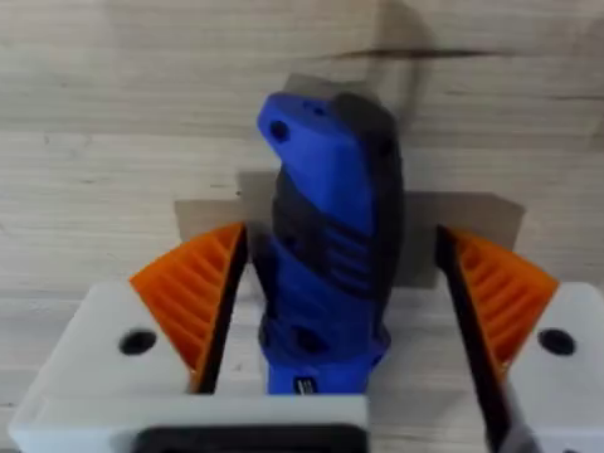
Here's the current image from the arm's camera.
* **the surface at [329, 385] depth value:** 20.4cm.
* **the surface at [327, 59] distance from lens:** 15.8cm.
* **the surface at [352, 137] vs the surface at [248, 322] nearer camera:** The surface at [352, 137].
* **the surface at [25, 310] camera depth:** 24.9cm.
* **the surface at [16, 205] range from camera:** 21.0cm.
* **the surface at [380, 121] range from camera:** 14.4cm.
* **measured distance the surface at [25, 310] to the surface at [329, 385]:** 16.3cm.
